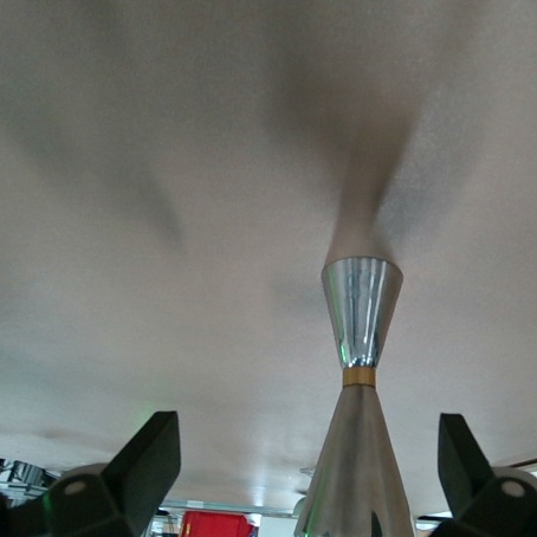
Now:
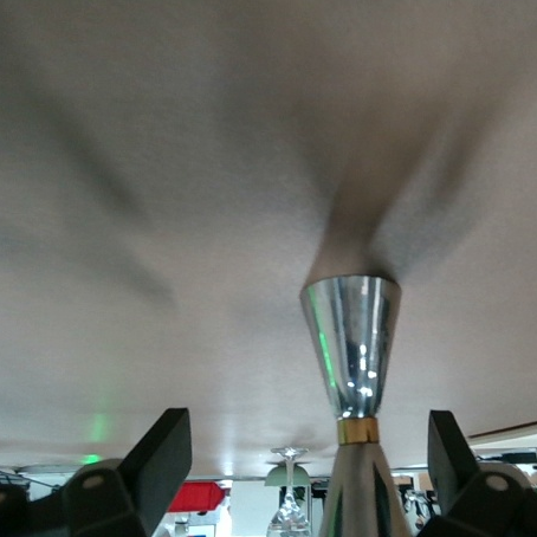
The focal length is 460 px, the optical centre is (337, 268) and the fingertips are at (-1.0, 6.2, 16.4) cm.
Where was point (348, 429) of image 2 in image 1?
[349, 375]
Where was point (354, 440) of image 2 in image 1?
[354, 382]
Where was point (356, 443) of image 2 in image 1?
[355, 385]
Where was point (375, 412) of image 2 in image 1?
[374, 364]
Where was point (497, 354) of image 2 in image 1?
[500, 355]
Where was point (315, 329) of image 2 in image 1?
[331, 298]
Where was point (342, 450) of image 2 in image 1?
[343, 393]
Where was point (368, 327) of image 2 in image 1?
[373, 295]
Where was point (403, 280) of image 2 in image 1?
[404, 265]
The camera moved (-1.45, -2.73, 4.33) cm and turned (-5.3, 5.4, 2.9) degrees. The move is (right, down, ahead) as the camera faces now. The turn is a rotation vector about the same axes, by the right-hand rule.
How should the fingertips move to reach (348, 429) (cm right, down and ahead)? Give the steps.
Match in image 1: (349, 375)
Lens distortion: small
Corrected for the turn = (349, 375) rotated by (5.3, -5.4, -2.9) degrees = (310, 331)
Disparity in y = 331 - 429 = -98 px
Pixels from centre = 331 - 268 = 63 px
Depth = (focal length · move down - pixels from centre · move ahead) / disparity = (460 · (-2.73) - 63 · 4.33) / (-98) = (-1255.8 - 272.79) / (-98) = -1528.59 / (-98) = 15.6 cm
Right of the camera = (x - centre x) · depth / focal length = (348 - 337) · 15.6 / 460 = 0.4 cm
Down from the camera = (y - centre y) · depth / focal length = (429 - 268) · 15.6 / 460 = 5.5 cm
From the fingertips = (right, down, depth) - fingertips = (0.4, 5.5, 15.6) - (-1.0, 6.2, 16.4) = (1.4, -0.7, -0.8) cm
Between the fingers? yes
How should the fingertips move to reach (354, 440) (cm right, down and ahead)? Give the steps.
Match in image 1: (354, 382)
Lens distortion: small
Corrected for the turn = (354, 382) rotated by (5.3, -5.4, -2.9) degrees = (315, 338)
Disparity in y = 338 - 440 = -102 px
Pixels from centre = 338 - 268 = 70 px
Depth = (focal length · move down - pixels from centre · move ahead) / disparity = (460 · (-2.73) - 70 · 4.33) / (-102) = (-1255.8 - 303.1) / (-102) = -1558.9 / (-102) = 15.3 cm
Right of the camera = (x - centre x) · depth / focal length = (354 - 337) · 15.3 / 460 = 0.6 cm
Down from the camera = (y - centre y) · depth / focal length = (440 - 268) · 15.3 / 460 = 5.7 cm
From the fingertips = (right, down, depth) - fingertips = (0.6, 5.7, 15.3) - (-1.0, 6.2, 16.4) = (1.6, -0.5, -1.1) cm
Between the fingers? yes
